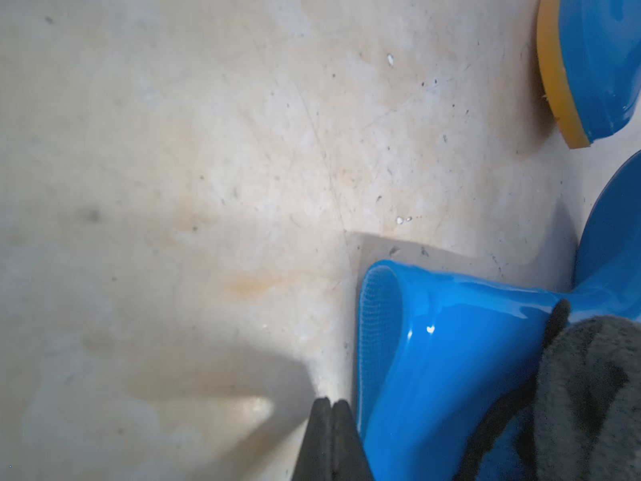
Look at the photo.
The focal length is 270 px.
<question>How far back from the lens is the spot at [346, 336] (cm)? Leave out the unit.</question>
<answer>10.4</answer>
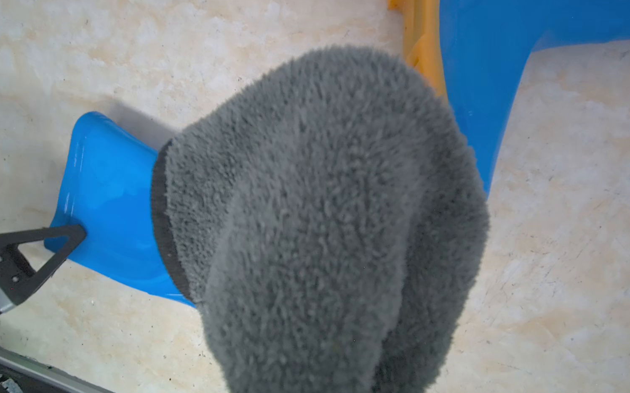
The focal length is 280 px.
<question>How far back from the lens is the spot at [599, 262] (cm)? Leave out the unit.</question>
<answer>25.8</answer>
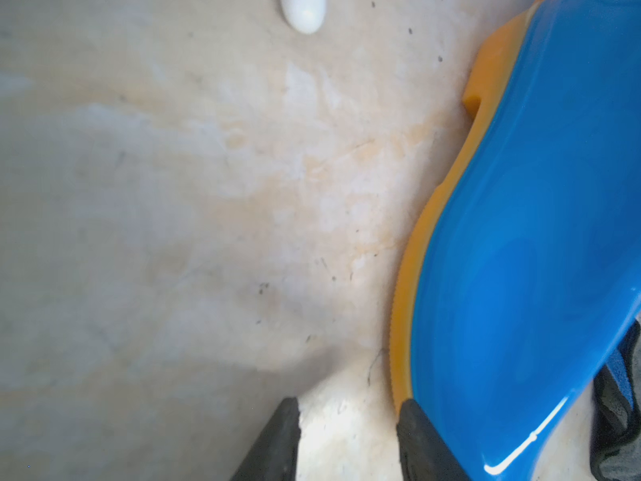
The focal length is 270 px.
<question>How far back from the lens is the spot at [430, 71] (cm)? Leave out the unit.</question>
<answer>13.3</answer>
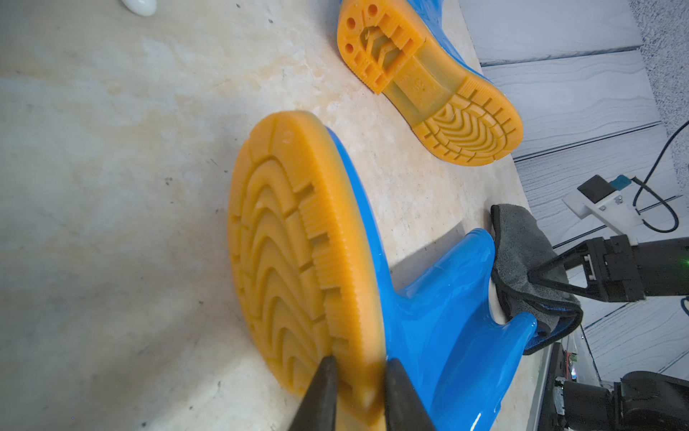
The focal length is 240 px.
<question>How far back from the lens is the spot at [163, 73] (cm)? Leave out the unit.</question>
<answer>12.4</answer>
